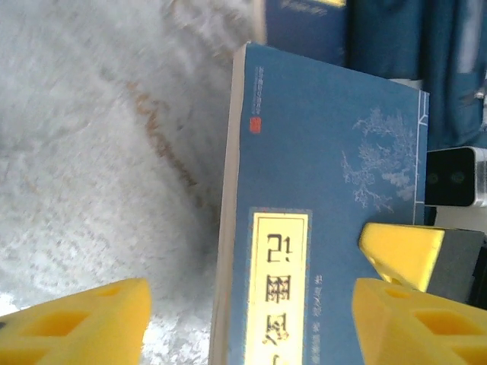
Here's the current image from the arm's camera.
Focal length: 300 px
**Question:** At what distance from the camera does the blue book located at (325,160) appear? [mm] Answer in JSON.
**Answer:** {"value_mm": 152}

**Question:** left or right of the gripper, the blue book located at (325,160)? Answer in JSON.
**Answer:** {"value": "right"}

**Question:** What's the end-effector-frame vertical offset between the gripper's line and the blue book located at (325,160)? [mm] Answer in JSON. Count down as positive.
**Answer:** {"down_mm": -17}

